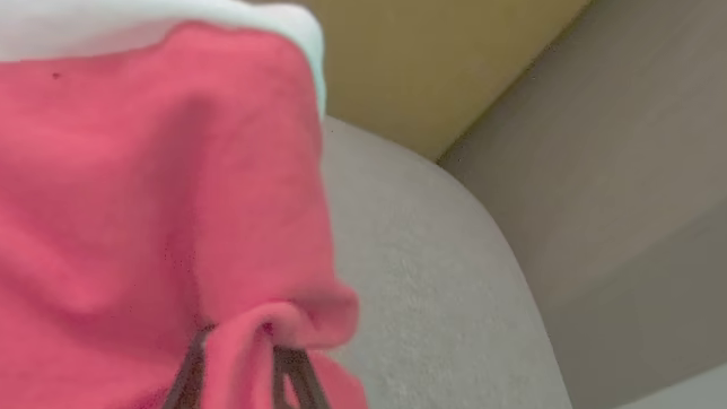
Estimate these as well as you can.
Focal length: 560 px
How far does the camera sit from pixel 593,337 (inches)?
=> The camera is 18.7 inches from pixel 593,337.
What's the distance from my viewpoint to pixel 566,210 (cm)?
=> Its depth is about 46.1 centimeters.
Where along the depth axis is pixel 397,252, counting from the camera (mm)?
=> Looks like 347 millimeters.
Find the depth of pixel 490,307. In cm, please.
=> Approximately 37.1 centimeters.
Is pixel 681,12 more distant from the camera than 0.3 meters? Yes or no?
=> yes
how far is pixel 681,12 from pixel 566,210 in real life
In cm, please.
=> The distance is about 14.0 centimeters.
